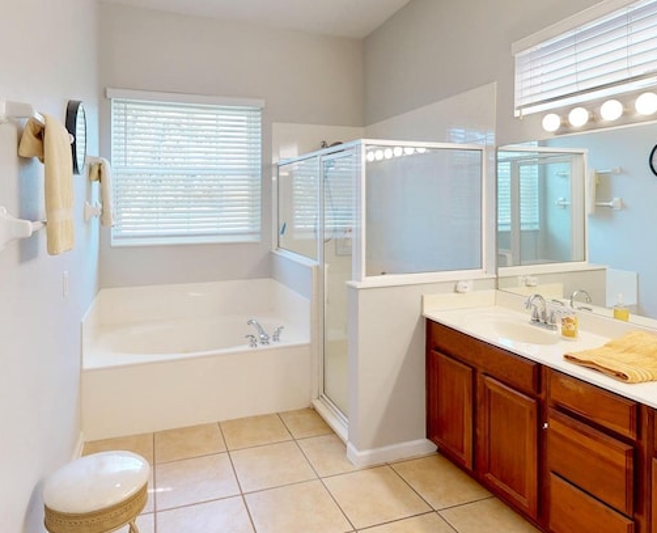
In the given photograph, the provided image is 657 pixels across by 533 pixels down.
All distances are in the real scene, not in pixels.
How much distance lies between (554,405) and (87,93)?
329 cm

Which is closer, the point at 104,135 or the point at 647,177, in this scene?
the point at 647,177

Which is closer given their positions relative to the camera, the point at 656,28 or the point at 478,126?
the point at 656,28

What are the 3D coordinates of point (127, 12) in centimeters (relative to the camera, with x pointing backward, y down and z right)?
(-415, -198, -155)

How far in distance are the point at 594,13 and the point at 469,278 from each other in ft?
4.78

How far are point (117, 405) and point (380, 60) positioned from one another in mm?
3340

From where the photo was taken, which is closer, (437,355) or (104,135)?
(437,355)

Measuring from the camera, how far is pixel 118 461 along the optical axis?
2.02m

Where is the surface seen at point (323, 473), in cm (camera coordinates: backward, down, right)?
(-280, 111, -2)

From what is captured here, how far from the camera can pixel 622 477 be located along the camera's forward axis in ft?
5.51

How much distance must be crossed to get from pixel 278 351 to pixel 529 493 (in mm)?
1935

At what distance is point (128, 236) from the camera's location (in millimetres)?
4356

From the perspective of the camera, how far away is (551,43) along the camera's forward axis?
252 centimetres

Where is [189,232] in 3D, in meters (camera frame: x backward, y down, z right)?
(-4.51, -0.29, -1.18)

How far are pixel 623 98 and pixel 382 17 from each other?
256 centimetres

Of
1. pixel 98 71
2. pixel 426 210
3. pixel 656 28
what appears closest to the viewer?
pixel 656 28

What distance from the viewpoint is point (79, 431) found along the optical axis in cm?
307

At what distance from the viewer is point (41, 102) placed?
213cm

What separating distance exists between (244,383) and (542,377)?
2.11 metres

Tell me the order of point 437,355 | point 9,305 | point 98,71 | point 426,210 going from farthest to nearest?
point 98,71, point 426,210, point 437,355, point 9,305

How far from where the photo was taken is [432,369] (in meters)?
2.85

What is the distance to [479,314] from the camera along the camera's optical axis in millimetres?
2812

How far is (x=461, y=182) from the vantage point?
312cm
